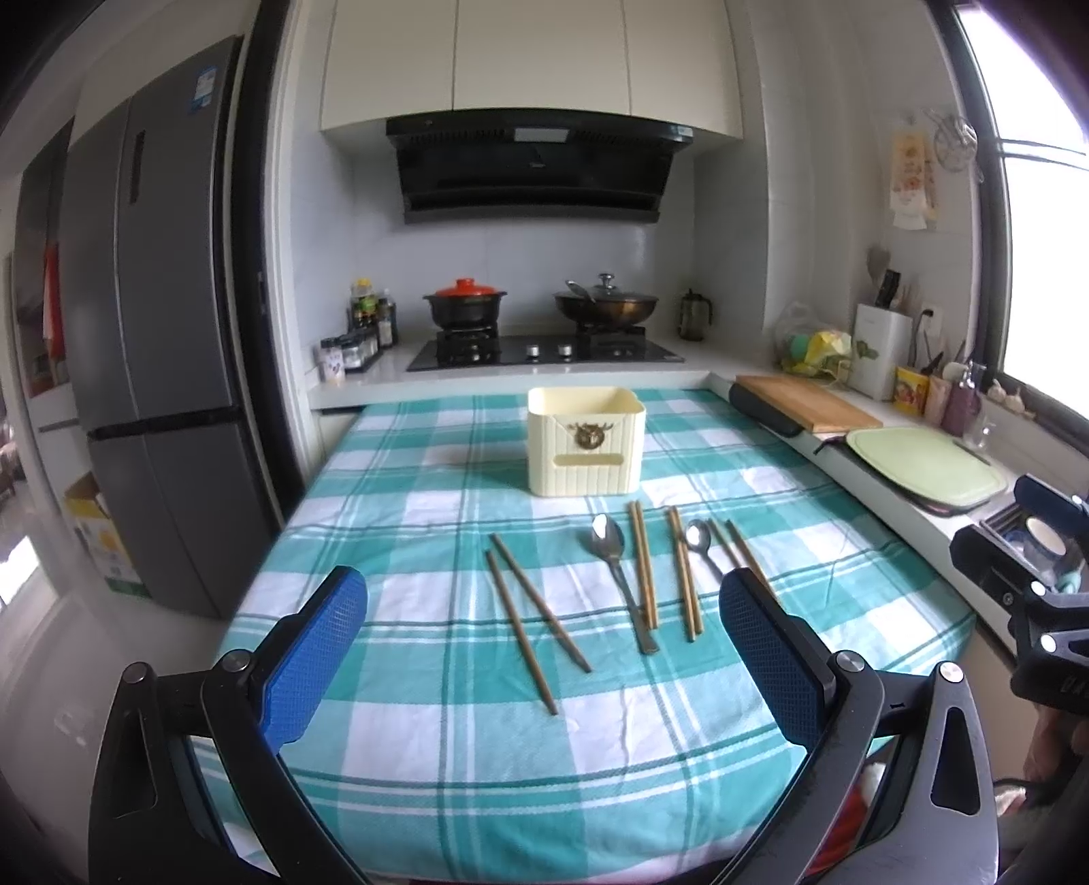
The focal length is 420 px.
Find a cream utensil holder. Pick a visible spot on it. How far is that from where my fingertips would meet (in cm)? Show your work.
Where the fingertips would meet: at (540, 560), depth ~ 13.1 cm
Cream utensil holder: at (584, 431), depth ~ 55.7 cm
Ahead = object depth - fingertip depth = 55.7 - 13.1 = 42.6 cm
Right of the fingertips ~ 5.7 cm
Down from the fingertips ~ -6.0 cm
Straight-line distance = sqrt(ahead**2 + right**2 + down**2) = sqrt(42.6**2 + 5.7**2 + (-6.0)**2) = 43.4 cm
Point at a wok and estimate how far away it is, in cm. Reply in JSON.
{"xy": [606, 308], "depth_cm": 111.7}
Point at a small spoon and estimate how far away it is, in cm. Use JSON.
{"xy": [697, 536], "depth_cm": 48.1}
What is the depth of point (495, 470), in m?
0.672
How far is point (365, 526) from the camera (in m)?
0.529
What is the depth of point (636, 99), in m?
0.872
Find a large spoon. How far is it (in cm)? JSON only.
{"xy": [606, 539], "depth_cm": 48.3}
